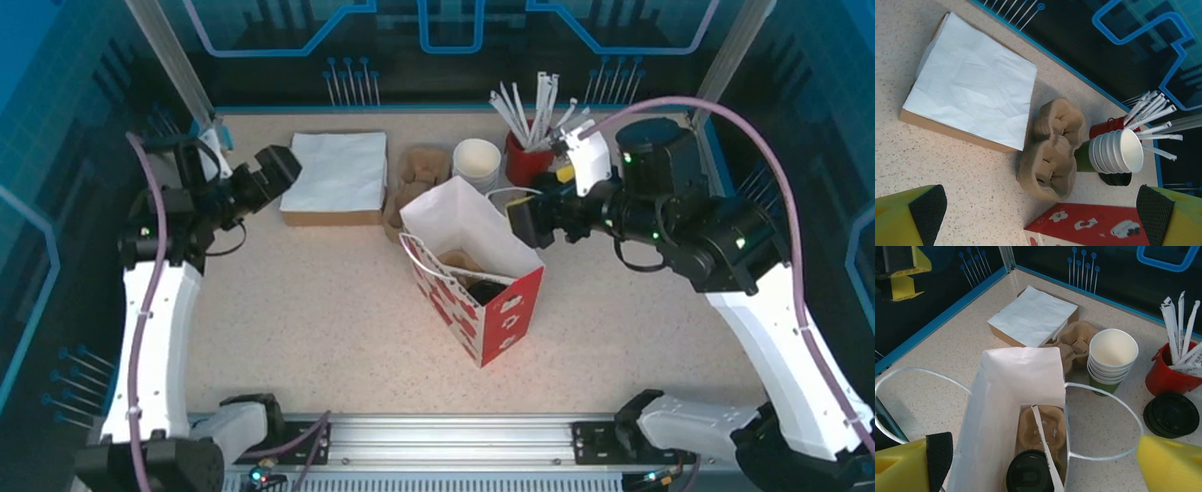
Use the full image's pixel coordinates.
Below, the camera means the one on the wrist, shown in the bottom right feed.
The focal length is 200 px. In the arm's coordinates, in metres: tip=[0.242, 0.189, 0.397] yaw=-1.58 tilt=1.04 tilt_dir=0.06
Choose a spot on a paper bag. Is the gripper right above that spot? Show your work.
Paper bag: pixel (1013, 379)
Going straight down, the gripper lands at: (1062, 482)
Error right in the picture: about -0.076 m
Error up in the picture: about 0.163 m
Picture right, in the arm's axes = (cos(yaw), sin(yaw)) = (cos(-1.58), sin(-1.58)) = (-0.009, -1.000)
Picture up, in the arm's axes = (-sin(yaw), cos(yaw)) = (1.000, -0.009)
Move = error right * picture right + error up * picture up = -0.076 * (-0.009, -1.000) + 0.163 * (1.000, -0.009) = (0.164, 0.075) m
Goal = tip + move = (0.242, 0.189) + (0.164, 0.075) = (0.406, 0.264) m
Distance to move = sqrt(0.164^2 + 0.075^2) = 0.180 m
Lined up (within 0.02 m)? 0.180 >= 0.02, so no
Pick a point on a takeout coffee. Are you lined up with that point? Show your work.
Takeout coffee: pixel (1030, 471)
Going straight down, the gripper lands at: (1062, 482)
Error right in the picture: about -0.052 m
Error up in the picture: about 0.019 m
Picture right, in the arm's axes = (cos(yaw), sin(yaw)) = (cos(-1.58), sin(-1.58)) = (-0.009, -1.000)
Picture up, in the arm's axes = (-sin(yaw), cos(yaw)) = (1.000, -0.009)
Move = error right * picture right + error up * picture up = -0.052 * (-0.009, -1.000) + 0.019 * (1.000, -0.009) = (0.019, 0.052) m
Goal = tip + move = (0.242, 0.189) + (0.019, 0.052) = (0.261, 0.241) m
Distance to move = sqrt(0.019^2 + 0.052^2) = 0.055 m
Lined up (within 0.02 m)? 0.055 >= 0.02, so no
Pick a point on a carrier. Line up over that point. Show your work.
Carrier: pixel (1049, 428)
Going straight down, the gripper lands at: (1062, 482)
Error right in the picture: about -0.027 m
Error up in the picture: about 0.123 m
Picture right, in the arm's axes = (cos(yaw), sin(yaw)) = (cos(-1.58), sin(-1.58)) = (-0.009, -1.000)
Picture up, in the arm's axes = (-sin(yaw), cos(yaw)) = (1.000, -0.009)
Move = error right * picture right + error up * picture up = -0.027 * (-0.009, -1.000) + 0.123 * (1.000, -0.009) = (0.123, 0.026) m
Goal = tip + move = (0.242, 0.189) + (0.123, 0.026) = (0.365, 0.215) m
Distance to move = sqrt(0.123^2 + 0.026^2) = 0.126 m
Lined up to begin with (within 0.02 m)? 0.126 >= 0.02, so no
